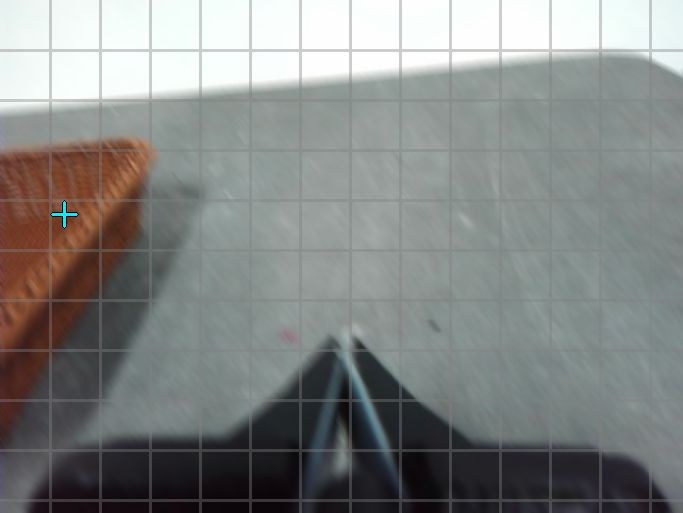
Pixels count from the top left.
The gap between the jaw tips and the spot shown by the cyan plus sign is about thirty-eight centimetres.
